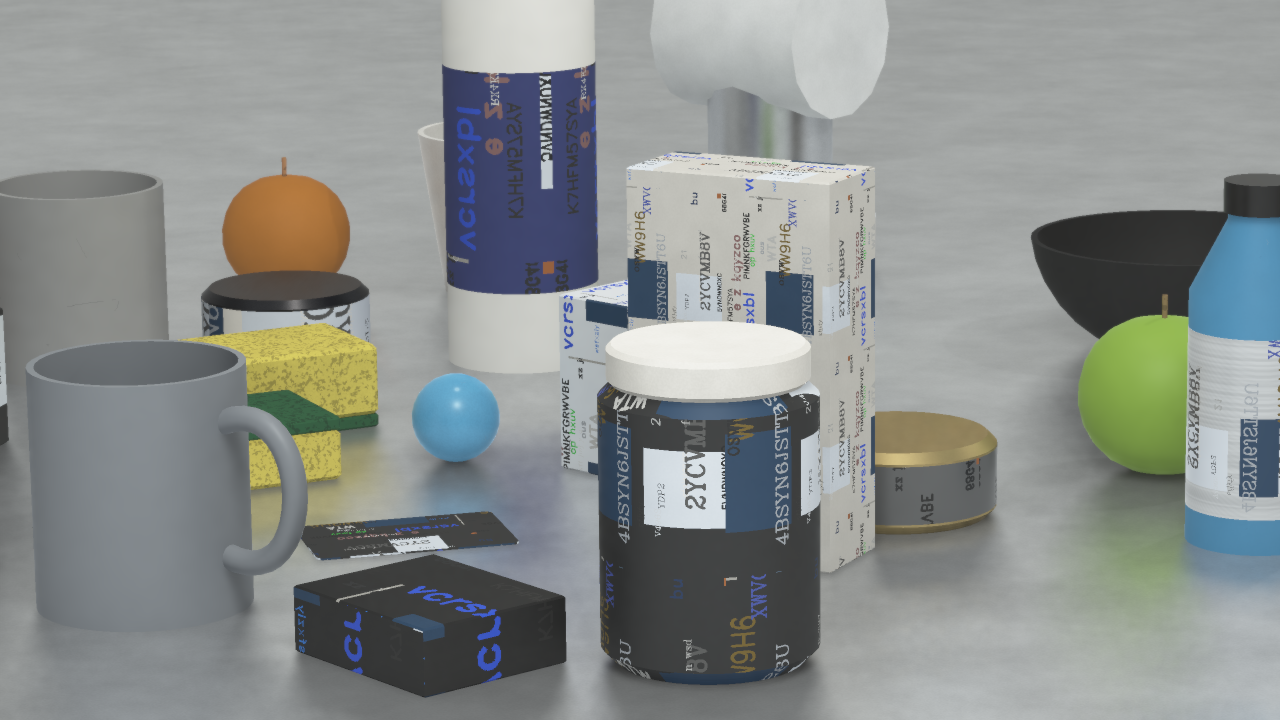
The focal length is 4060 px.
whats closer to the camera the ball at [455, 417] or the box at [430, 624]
The box
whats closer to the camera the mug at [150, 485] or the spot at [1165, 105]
The mug at [150, 485]
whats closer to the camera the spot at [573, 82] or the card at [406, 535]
The card at [406, 535]
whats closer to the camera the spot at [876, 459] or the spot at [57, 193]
The spot at [876, 459]
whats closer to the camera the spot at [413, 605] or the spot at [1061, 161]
The spot at [413, 605]
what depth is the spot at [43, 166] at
About 2.62 m
